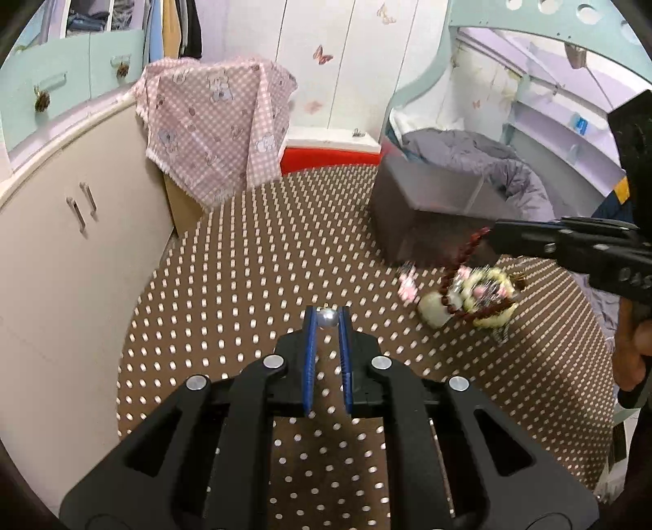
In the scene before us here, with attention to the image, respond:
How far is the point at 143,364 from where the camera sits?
12.0cm

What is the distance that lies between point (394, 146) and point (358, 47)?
685 mm

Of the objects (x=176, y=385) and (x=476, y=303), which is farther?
(x=476, y=303)

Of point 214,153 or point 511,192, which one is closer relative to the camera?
point 214,153

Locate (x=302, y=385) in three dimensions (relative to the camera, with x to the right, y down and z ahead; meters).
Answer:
(-0.007, 0.039, 0.067)

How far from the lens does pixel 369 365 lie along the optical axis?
0.071 metres

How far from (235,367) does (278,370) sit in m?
0.086

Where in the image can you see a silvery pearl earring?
(327, 318)

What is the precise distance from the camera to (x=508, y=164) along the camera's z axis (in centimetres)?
89.1

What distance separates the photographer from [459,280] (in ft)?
0.690

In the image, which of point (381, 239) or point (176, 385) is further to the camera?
point (381, 239)

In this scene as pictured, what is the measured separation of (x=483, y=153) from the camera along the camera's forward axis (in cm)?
115.3

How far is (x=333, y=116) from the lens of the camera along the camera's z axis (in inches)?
57.94

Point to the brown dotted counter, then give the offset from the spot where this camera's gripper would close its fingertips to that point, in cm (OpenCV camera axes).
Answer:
[253, 285], offset (-5.6, -0.9, 5.4)

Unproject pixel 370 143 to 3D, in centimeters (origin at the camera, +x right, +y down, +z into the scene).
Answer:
(25.2, -63.9, 137.7)

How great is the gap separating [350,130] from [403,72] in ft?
1.826

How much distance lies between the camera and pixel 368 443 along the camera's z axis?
11.3 cm

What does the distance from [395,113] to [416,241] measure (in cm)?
155.8

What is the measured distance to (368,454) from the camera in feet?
0.350
